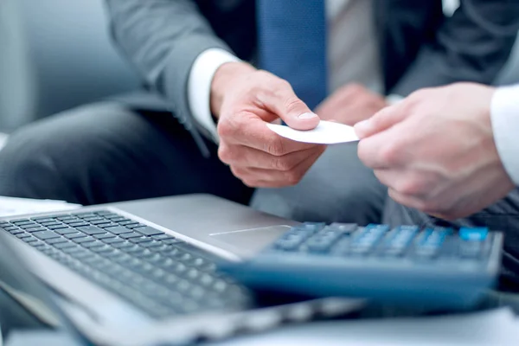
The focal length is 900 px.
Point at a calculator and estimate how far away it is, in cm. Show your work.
Location: (378, 264)
Edges: (220, 264), (500, 264)
Size in pixels = 500 - 220 = 280 px
True size ≈ 17.0 cm
Distance = focal length × true size / size in pixels = 900 × 17.0 / 280 = 54.6 cm
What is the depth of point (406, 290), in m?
0.54
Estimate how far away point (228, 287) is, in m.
0.56
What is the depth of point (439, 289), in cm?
53.0
